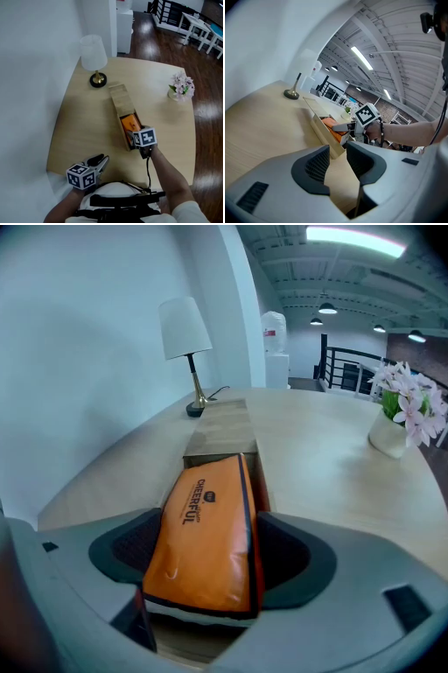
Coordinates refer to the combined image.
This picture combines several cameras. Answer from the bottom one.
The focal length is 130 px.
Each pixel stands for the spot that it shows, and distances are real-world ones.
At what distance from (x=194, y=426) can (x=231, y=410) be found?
0.526 ft

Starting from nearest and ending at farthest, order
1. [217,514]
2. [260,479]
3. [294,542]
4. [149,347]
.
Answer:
[294,542] < [217,514] < [260,479] < [149,347]

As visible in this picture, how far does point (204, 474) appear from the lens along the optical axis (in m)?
0.117

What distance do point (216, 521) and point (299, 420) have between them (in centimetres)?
36.8

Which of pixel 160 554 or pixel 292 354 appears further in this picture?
pixel 292 354

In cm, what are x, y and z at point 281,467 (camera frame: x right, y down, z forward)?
(10.7, 3.5, 23.7)

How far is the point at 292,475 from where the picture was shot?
22.1 cm

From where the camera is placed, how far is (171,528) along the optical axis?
0.258 feet

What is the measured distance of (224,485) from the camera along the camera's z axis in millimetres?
105

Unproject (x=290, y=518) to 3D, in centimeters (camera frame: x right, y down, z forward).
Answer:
(3.8, 3.9, 6.6)

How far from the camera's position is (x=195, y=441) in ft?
0.687

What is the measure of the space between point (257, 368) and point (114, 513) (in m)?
1.237

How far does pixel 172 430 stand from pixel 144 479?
0.652 ft

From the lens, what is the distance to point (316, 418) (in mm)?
344

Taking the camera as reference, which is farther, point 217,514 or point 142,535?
point 217,514

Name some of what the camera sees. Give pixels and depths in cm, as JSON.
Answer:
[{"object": "pack", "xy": [206, 531], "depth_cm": 7.5}]

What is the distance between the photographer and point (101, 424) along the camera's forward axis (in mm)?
360

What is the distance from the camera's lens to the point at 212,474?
11.5 centimetres
